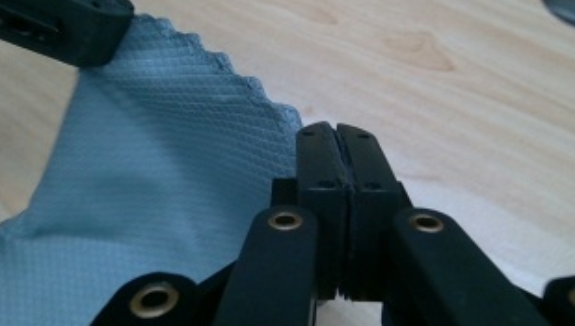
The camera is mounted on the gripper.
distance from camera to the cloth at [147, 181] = 6 inches
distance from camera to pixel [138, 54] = 5 inches
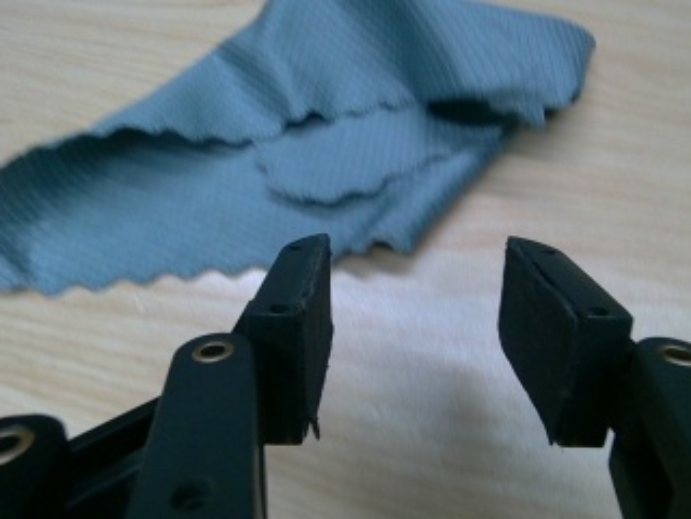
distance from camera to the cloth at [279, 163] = 7 inches
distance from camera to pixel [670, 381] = 2 inches
